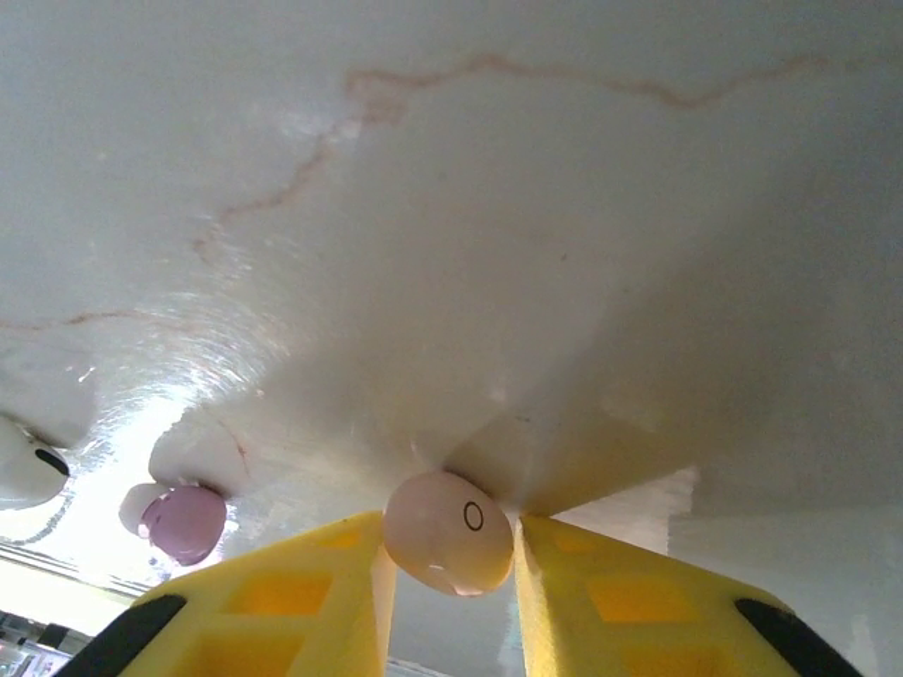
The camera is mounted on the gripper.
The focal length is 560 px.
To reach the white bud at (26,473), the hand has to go left.
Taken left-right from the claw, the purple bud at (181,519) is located 2.2 inches to the left.
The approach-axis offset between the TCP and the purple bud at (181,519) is 0.6 inches.
